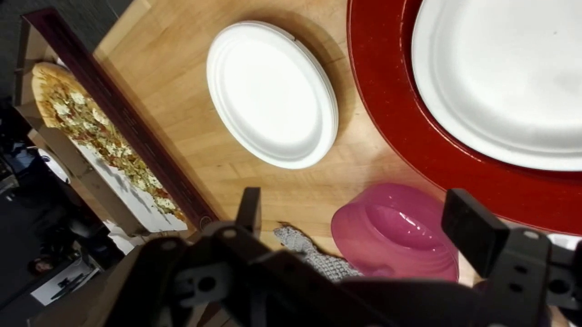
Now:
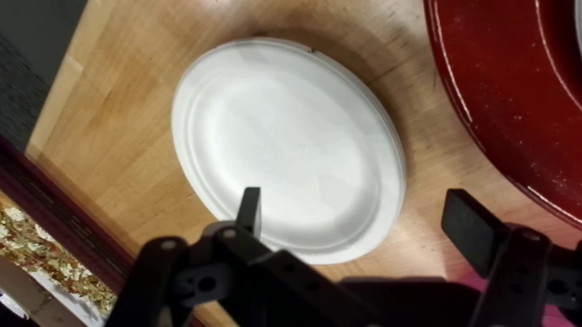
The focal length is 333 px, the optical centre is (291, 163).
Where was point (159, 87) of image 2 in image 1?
[202, 33]
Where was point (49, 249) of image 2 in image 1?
[100, 129]
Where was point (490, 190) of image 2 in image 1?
[383, 141]
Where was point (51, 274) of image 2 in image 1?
[98, 149]
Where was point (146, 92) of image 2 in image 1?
[192, 34]
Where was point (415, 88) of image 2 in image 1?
[350, 73]
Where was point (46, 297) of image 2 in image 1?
[88, 167]
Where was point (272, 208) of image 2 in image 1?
[261, 129]
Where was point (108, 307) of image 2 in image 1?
[139, 181]
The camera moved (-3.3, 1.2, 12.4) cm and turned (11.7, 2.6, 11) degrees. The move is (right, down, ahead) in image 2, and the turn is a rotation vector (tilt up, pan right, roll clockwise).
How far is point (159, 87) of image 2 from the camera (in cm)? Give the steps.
Match in image 1: (202, 33)
Lens distortion: small
Corrected for the turn = (202, 33) rotated by (-11.7, -2.6, -11) degrees = (175, 125)
Disparity in y = 125 - 87 = 38 px
Pixels from centre = 125 - 163 = -38 px
Depth = (focal length * move down - pixels from centre * move ahead) / disparity = (333 * 1.2 - (-38) * 12.4) / 38 = (399.6 - (-471.2)) / 38 = 870.8 / 38 = 22.9 cm
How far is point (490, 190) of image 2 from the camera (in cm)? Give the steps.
Match in image 1: (383, 141)
Lens distortion: small
Corrected for the turn = (383, 141) rotated by (-11.7, -2.6, -11) degrees = (368, 193)
Disparity in x = 368 - 490 = -122 px
Pixels from centre = 368 - 291 = 77 px
Depth = (focal length * move right - pixels from centre * move ahead) / disparity = (333 * (-3.3) - 77 * 12.4) / (-122) = (-1098.9 - 954.8) / (-122) = -2053.7 / (-122) = 16.8 cm
